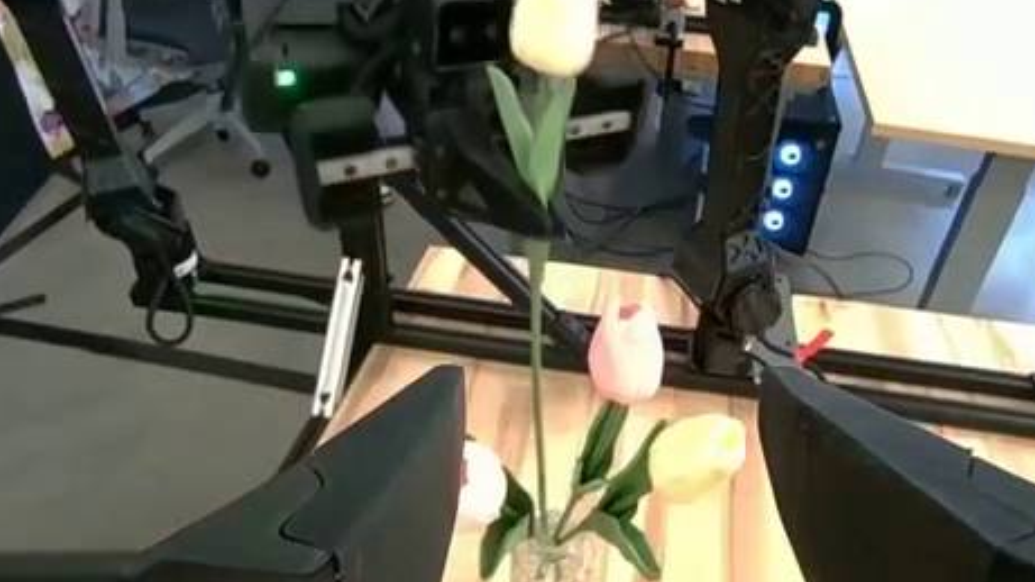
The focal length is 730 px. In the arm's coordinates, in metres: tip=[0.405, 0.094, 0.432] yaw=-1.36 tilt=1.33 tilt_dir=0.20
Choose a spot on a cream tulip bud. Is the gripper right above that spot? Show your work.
Cream tulip bud: at (697, 452)
Going straight down, the gripper lands: below the image
Gap right in the image: about 0.046 m
Gap up in the image: about 0.114 m
Image right, in the arm's axes = (cos(yaw), sin(yaw)) = (cos(-1.36), sin(-1.36)) = (0.209, -0.978)
Image up, in the arm's axes = (-sin(yaw), cos(yaw)) = (0.978, 0.209)
Move = gap right * image right + gap up * image up = 0.046 * (0.209, -0.978) + 0.114 * (0.978, 0.209) = (0.121, -0.021) m
Goal = tip + move = (0.405, 0.094) + (0.121, -0.021) = (0.526, 0.073) m
Length of the move = sqrt(0.121^2 + (-0.021)^2) = 0.123 m
Lined up (within 0.02 m)? 0.123 >= 0.02, so no
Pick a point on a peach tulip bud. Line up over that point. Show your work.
Peach tulip bud: at (627, 351)
Going straight down, the gripper lands: below the image
Gap right in the image: about 0.019 m
Gap up in the image: about 0.141 m
Image right, in the arm's axes = (cos(yaw), sin(yaw)) = (cos(-1.36), sin(-1.36)) = (0.209, -0.978)
Image up, in the arm's axes = (-sin(yaw), cos(yaw)) = (0.978, 0.209)
Move = gap right * image right + gap up * image up = 0.019 * (0.209, -0.978) + 0.141 * (0.978, 0.209) = (0.142, 0.011) m
Goal = tip + move = (0.405, 0.094) + (0.142, 0.011) = (0.547, 0.105) m
Length of the move = sqrt(0.142^2 + 0.011^2) = 0.142 m
Lined up before the move (within 0.02 m)? 0.142 >= 0.02, so no
